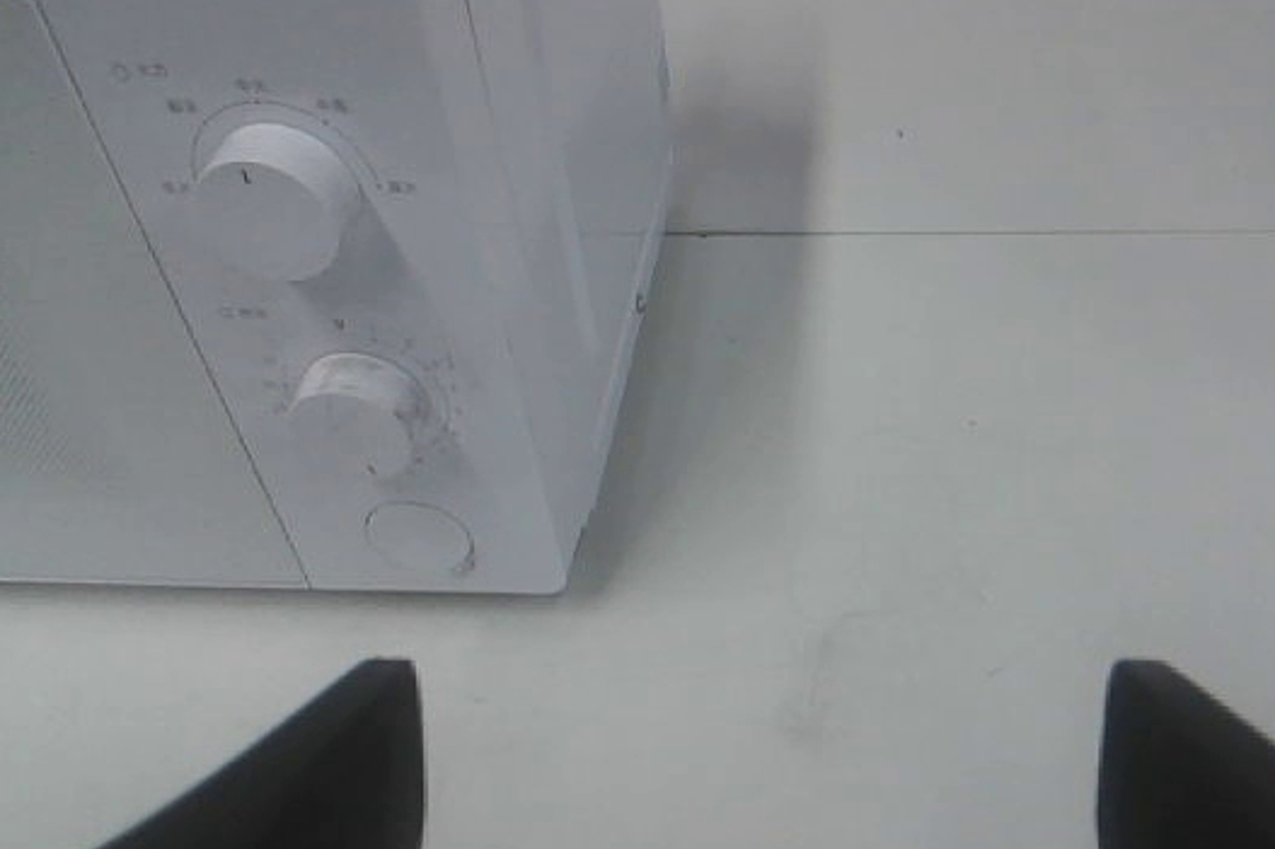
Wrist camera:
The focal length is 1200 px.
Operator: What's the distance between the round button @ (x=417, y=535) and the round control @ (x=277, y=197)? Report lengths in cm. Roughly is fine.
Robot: 14 centimetres.
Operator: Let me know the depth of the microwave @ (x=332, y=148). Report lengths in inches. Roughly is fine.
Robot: 12 inches.
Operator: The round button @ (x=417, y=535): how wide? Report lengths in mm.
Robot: 35 millimetres.
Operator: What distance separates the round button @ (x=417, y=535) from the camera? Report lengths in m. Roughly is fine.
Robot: 0.41 metres.
